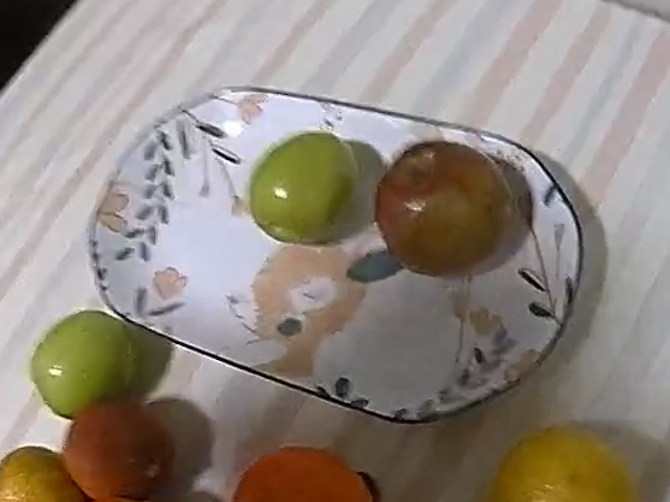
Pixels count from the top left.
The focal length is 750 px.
**Suppose the dark brown fruit at (x=442, y=210) gets the label 'larger item' and the flowery plate at (x=368, y=335) gets 'smaller item'. Is that labeling mistaken?**
Yes.

**Would 'it's to the left of the green apple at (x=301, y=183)' be a correct hint for locating the dark brown fruit at (x=442, y=210) in this photo?**
No.

**If the dark brown fruit at (x=442, y=210) were in the middle of the frame, which direction, right or left, would the camera turn to put the green apple there instead?**
Left.

**If only a small saucer is free to put one down on, which would fit on it less easily, the flowery plate at (x=368, y=335) or the dark brown fruit at (x=442, y=210)?**
The flowery plate.

